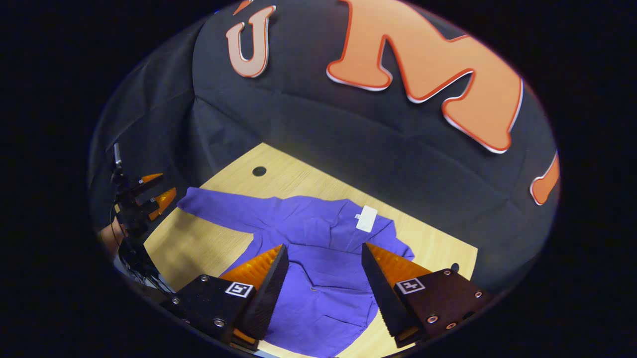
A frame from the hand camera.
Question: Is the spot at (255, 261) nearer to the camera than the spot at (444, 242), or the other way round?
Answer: The spot at (255, 261)

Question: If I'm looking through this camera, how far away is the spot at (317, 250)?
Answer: 38.8 centimeters

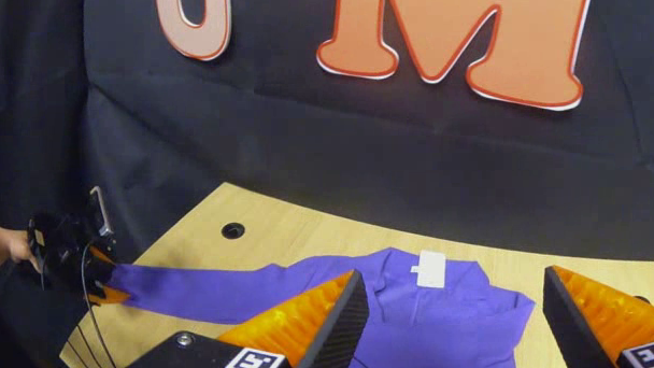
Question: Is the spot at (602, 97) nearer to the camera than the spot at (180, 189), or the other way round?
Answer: The spot at (602, 97)

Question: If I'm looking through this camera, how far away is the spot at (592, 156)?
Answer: 39.5 centimeters

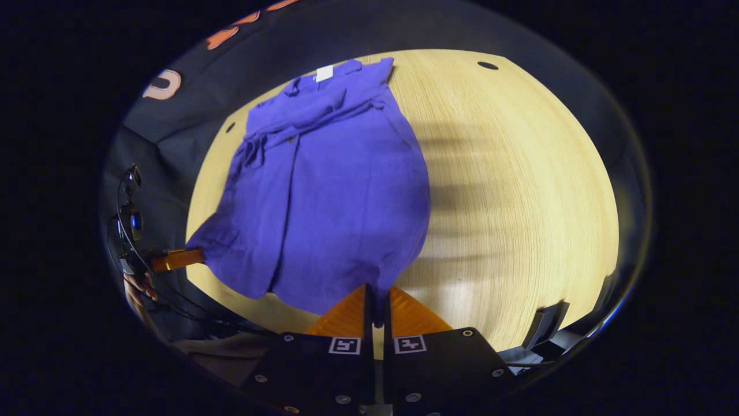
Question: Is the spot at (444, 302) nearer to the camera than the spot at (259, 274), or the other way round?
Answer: The spot at (444, 302)

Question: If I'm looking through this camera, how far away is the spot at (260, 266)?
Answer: 22.3 centimeters

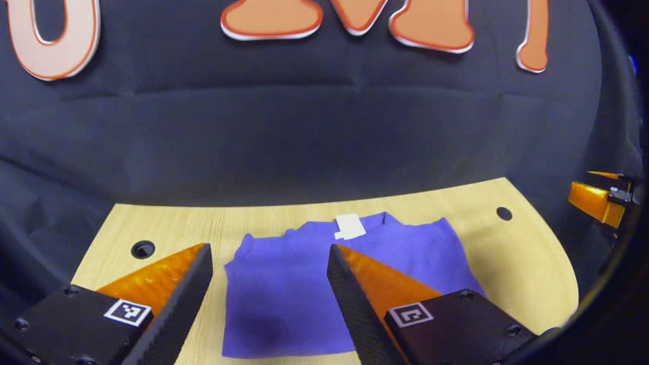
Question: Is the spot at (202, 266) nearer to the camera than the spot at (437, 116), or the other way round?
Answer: The spot at (202, 266)

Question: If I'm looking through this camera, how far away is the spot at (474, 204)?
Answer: 57.7 centimeters

